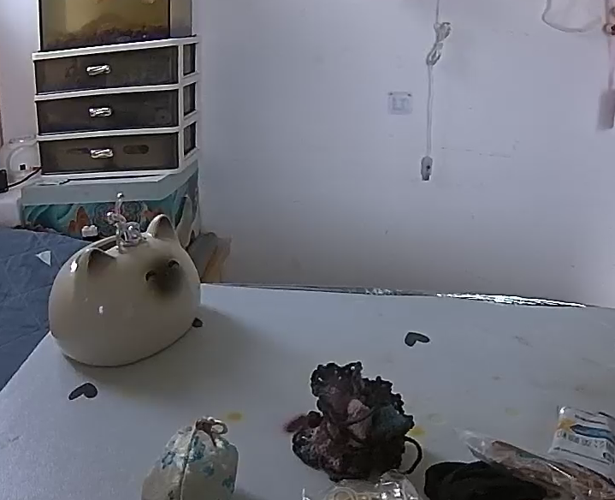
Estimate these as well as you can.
distance camera to the surface at (572, 123) = 4.7 feet
greater camera distance (the surface at (80, 384), the surface at (390, 249)) = the surface at (390, 249)
larger camera distance the surface at (588, 479) or the surface at (540, 112) = the surface at (540, 112)
the surface at (576, 238) camera range = 5.0 feet
